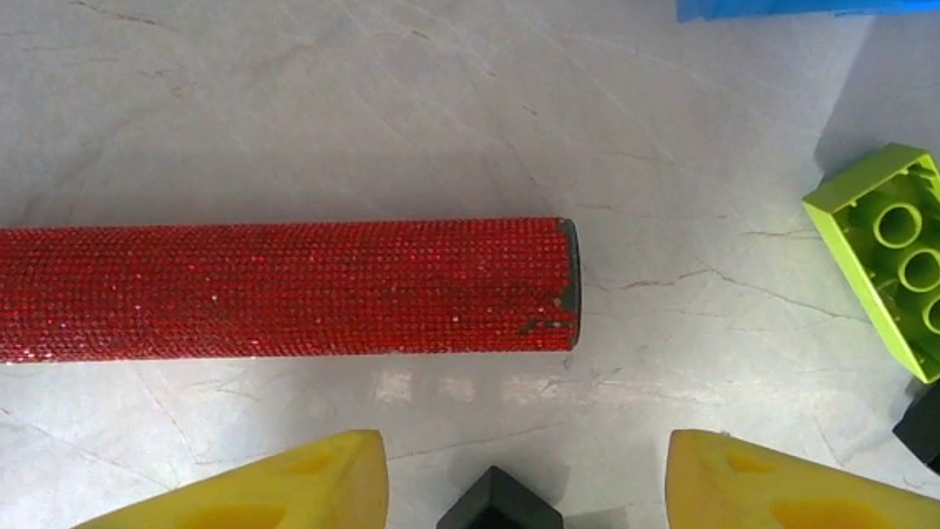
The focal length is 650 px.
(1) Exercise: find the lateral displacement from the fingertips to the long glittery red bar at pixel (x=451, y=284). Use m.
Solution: left: 0.019 m
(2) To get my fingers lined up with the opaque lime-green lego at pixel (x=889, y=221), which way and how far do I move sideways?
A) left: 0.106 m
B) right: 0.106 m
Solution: B
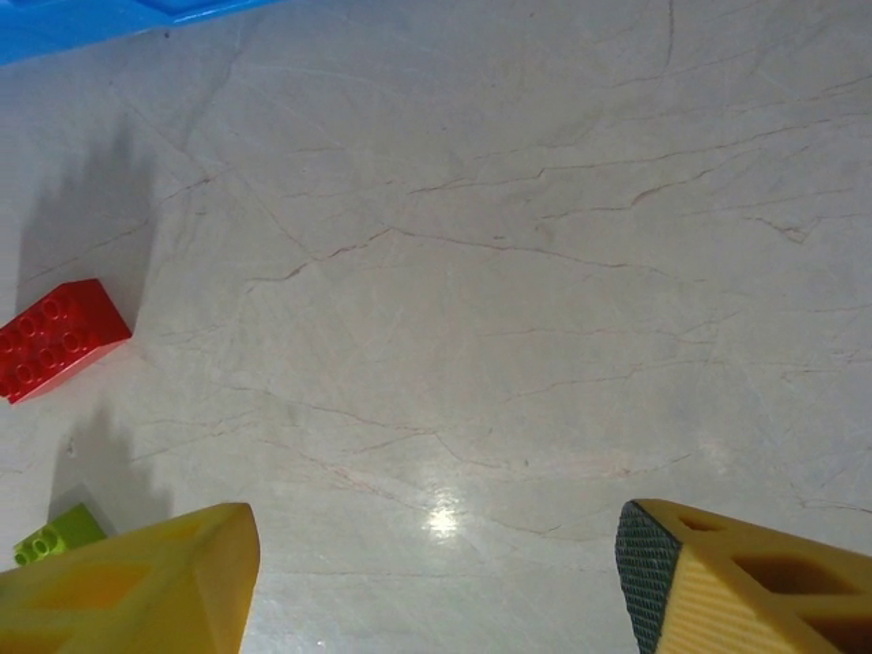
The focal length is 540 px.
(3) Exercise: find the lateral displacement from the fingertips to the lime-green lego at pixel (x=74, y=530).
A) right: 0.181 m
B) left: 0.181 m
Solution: B
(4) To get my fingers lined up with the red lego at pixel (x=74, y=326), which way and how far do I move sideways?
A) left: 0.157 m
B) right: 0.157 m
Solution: A
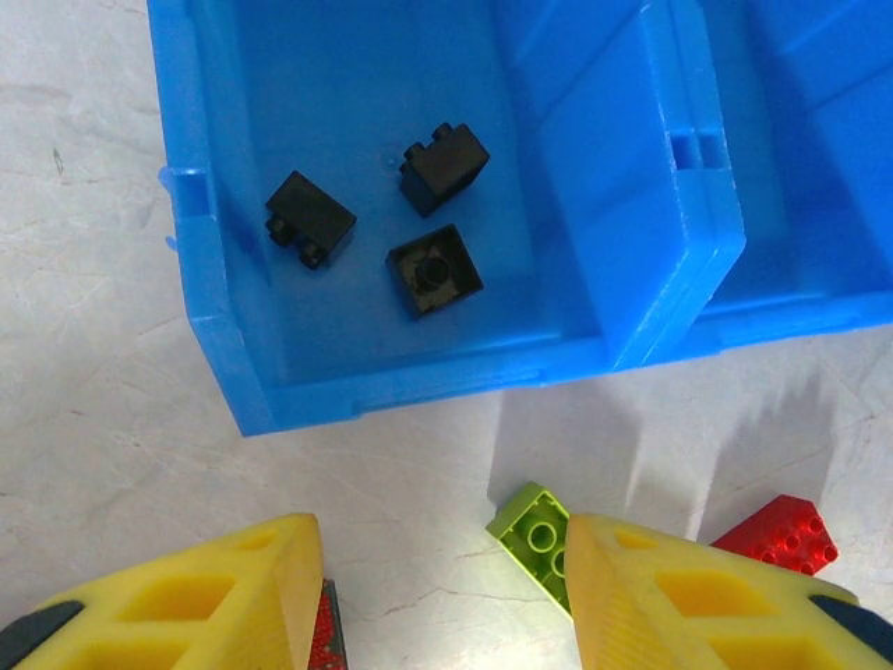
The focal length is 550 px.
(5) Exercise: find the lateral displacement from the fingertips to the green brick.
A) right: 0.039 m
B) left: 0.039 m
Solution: A
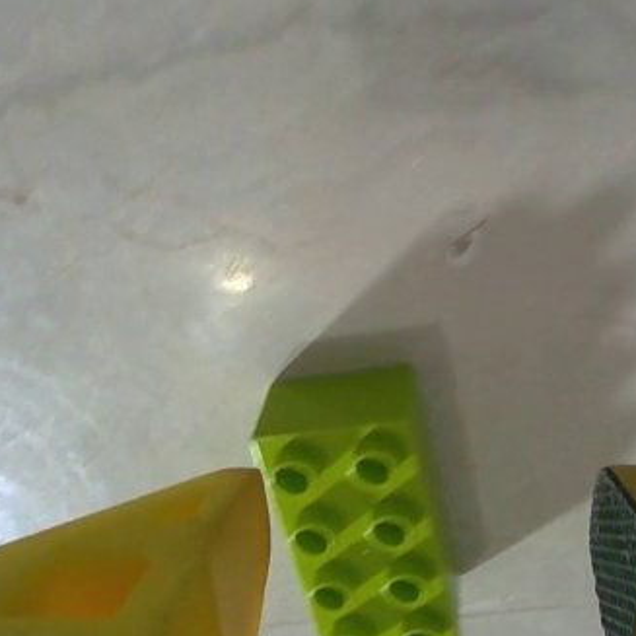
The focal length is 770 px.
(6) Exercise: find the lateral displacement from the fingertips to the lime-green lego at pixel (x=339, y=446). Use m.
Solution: left: 0.017 m
